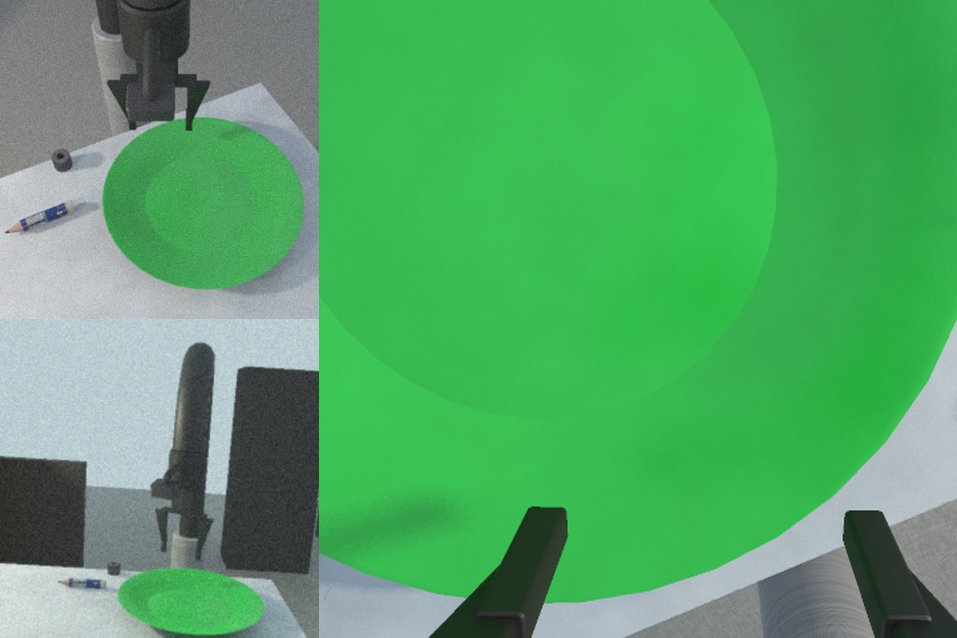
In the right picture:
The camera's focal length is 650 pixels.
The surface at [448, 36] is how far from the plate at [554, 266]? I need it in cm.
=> That's roughly 7.0 centimeters.
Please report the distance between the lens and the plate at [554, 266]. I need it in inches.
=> I'd say 7.9 inches.
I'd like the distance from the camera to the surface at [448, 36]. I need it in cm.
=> Roughly 18.7 centimeters.
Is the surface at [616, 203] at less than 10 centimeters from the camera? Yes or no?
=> no
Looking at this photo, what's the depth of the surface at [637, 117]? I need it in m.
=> Estimated at 0.187 meters.
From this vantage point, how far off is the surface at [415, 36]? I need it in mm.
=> About 189 millimeters.
